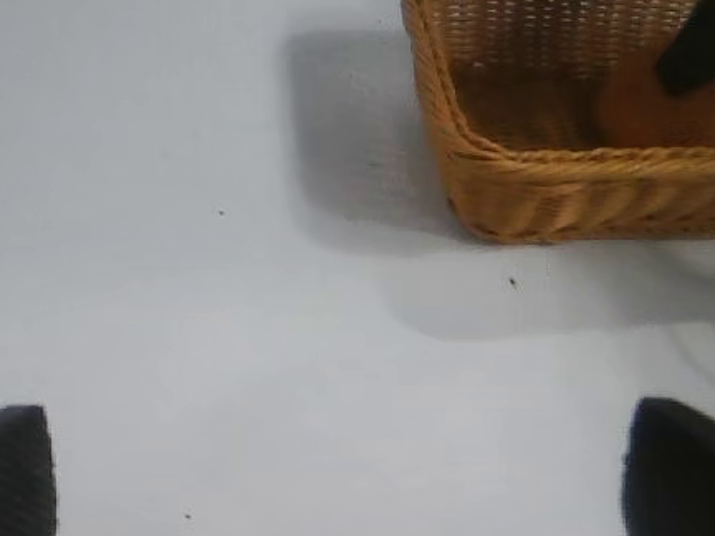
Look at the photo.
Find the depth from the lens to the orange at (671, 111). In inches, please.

17.9 inches

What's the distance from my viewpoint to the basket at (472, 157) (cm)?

37.2 centimetres

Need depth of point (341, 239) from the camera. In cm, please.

44.0 centimetres

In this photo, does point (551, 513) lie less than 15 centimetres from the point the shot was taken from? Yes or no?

no

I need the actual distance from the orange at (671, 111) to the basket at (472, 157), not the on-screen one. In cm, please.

14.5 centimetres

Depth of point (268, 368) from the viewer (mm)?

388 millimetres

